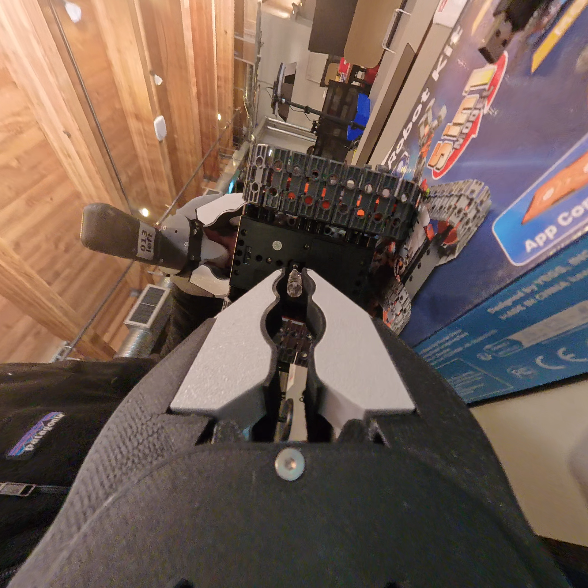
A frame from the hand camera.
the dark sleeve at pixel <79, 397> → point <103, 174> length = 3.16 m
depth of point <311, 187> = 0.17 m
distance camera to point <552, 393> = 0.12 m
